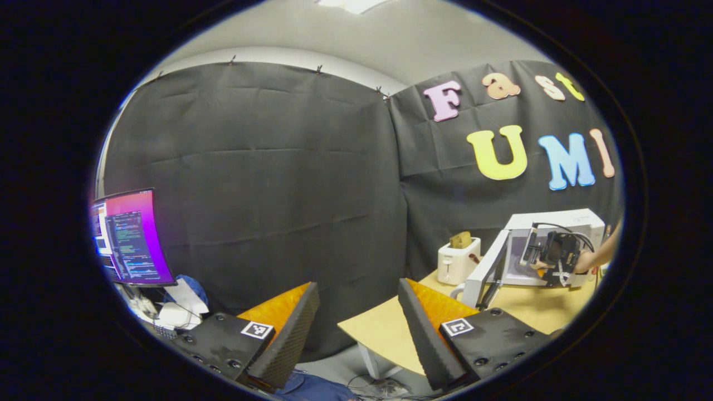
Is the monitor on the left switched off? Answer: No, the monitor's screen is lit up.
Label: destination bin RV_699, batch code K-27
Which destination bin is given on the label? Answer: The destination bin is RV_699.
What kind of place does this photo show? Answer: It shows an indoor work area with dark fabric hung along the walls.
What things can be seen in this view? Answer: There is a toaster with bread in it, a white microwave, a table, a lit monitor, colorful letters and two gripper fingers.
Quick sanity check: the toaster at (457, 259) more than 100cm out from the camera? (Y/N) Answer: N.
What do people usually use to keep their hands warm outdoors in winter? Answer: Gloves or mittens
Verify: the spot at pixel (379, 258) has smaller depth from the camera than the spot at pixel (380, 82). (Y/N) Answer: Y.
